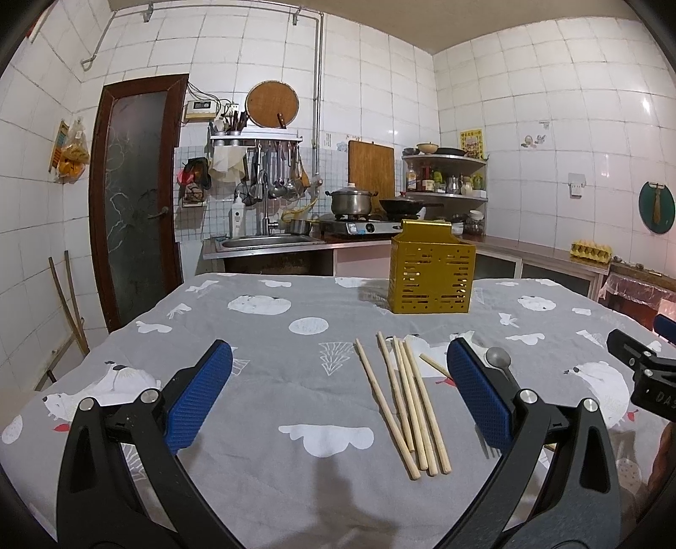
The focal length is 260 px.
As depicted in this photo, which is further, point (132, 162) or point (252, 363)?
point (132, 162)

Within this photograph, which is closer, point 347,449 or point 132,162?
point 347,449

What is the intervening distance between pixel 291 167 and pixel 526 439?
1755mm

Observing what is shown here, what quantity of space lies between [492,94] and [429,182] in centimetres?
107.9

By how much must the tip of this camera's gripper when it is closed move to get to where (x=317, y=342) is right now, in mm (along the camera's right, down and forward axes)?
(-29, 67, 225)

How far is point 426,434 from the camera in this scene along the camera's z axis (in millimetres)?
180

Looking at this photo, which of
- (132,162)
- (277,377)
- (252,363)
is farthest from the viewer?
(132,162)

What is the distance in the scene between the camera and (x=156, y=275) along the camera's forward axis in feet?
4.563

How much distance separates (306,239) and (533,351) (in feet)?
4.012

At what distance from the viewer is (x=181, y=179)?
4.260 ft

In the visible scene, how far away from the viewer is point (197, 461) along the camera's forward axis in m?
0.143

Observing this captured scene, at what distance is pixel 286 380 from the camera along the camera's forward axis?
26.6cm

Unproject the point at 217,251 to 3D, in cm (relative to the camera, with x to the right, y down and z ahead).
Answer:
(-52.7, -7.7, 105.8)

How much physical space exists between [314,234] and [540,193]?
1.726 meters

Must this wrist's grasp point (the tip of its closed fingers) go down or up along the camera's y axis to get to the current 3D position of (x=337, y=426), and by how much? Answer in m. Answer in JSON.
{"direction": "down", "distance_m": 0.105}

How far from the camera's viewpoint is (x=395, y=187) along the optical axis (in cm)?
209.3

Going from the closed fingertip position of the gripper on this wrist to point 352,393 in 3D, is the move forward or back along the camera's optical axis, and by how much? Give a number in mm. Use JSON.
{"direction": "forward", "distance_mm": 118}

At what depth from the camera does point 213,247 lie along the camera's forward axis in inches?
44.70

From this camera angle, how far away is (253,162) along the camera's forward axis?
1.474 m

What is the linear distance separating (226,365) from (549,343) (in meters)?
0.445

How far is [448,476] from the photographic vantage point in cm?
13.7

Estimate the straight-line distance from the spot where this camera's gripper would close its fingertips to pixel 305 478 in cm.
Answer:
12.2

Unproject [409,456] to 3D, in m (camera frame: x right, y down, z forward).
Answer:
(0.055, 0.145, 0.159)

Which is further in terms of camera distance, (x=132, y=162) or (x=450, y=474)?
(x=132, y=162)

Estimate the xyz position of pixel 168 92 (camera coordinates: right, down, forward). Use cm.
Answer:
(-109.2, -114.0, 112.0)

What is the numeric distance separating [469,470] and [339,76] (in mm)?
2244

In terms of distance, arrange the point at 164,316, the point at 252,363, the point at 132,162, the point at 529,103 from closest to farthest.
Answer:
the point at 252,363 → the point at 164,316 → the point at 132,162 → the point at 529,103
